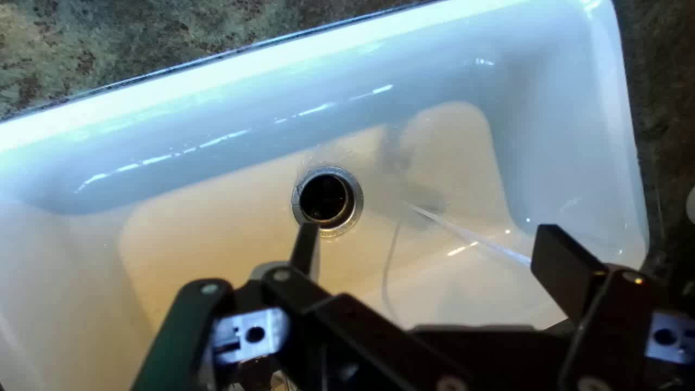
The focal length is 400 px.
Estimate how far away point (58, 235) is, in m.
0.48
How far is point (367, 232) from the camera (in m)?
0.64
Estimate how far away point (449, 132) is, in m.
0.64
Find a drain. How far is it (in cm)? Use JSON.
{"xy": [327, 194], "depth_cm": 61.6}
